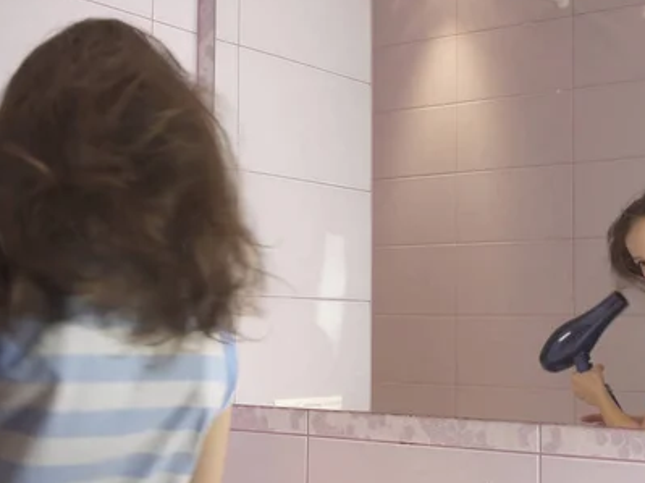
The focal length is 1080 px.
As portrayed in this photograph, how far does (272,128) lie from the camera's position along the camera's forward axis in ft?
6.09

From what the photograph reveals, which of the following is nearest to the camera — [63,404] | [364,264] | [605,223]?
[63,404]

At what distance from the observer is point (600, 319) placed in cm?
140

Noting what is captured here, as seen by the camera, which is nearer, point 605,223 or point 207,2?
point 605,223

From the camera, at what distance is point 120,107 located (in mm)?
879

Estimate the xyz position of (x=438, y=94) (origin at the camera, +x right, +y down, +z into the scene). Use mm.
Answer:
(171, -216, 1576)

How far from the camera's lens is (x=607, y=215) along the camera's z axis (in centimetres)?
141

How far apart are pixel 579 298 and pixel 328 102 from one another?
570mm

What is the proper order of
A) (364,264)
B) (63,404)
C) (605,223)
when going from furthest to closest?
1. (364,264)
2. (605,223)
3. (63,404)

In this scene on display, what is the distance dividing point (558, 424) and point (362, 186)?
49cm

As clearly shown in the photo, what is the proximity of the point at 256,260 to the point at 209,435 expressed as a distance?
0.20 m

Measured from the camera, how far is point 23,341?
2.76 feet

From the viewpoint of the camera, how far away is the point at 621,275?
1.39 metres

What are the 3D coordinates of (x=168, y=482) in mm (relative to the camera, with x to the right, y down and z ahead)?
(-134, 211, 951)

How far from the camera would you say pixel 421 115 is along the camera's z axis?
1.60 m

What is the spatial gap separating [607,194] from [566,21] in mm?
250

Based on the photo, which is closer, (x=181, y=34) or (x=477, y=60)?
(x=477, y=60)

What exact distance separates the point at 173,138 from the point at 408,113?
0.77m

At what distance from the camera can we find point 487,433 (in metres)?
1.46

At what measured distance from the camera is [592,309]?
4.64ft

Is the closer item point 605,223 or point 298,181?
point 605,223

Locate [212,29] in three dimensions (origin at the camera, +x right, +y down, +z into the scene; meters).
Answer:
(-0.19, -0.37, 1.89)

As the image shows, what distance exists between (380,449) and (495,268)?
32 cm
